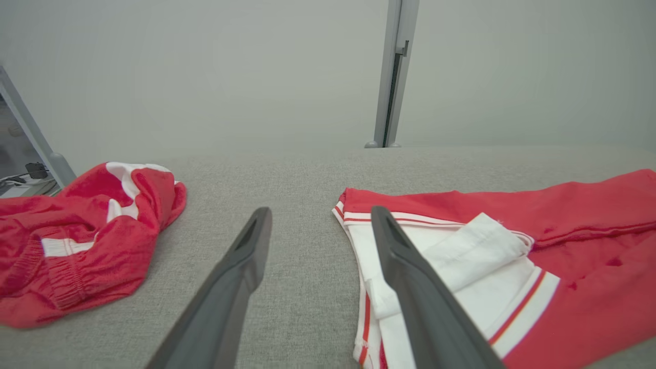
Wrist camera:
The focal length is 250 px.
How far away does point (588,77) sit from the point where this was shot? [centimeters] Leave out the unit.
60.5
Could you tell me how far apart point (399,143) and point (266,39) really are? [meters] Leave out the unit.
0.443
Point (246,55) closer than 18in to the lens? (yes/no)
no
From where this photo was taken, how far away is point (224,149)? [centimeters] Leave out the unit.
73.8
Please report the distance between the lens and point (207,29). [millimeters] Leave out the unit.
560
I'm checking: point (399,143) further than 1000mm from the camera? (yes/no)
no
